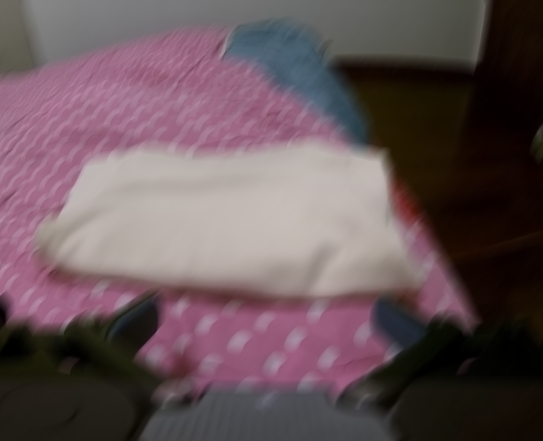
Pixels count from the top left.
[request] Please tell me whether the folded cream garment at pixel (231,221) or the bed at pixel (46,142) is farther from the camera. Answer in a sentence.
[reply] Of the pair the folded cream garment at pixel (231,221) and the bed at pixel (46,142), the one farther out is the bed.
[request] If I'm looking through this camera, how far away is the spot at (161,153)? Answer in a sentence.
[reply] The z-distance from the camera to the spot at (161,153) is 0.287 m.
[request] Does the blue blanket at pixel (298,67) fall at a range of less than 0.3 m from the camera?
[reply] No.
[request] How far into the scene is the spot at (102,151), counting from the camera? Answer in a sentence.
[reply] The camera sees the spot at (102,151) at a depth of 0.342 m.
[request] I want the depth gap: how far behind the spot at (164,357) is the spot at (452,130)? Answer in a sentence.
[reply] Depth-wise, the spot at (452,130) exceeds the spot at (164,357) by 1.450 m.
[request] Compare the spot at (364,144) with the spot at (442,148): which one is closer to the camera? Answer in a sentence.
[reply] Checking the spot at (364,144) against the spot at (442,148), the one with less depth is the spot at (364,144).
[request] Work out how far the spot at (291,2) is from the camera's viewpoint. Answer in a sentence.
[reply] Looking through the camera, the spot at (291,2) is about 1.730 m away.
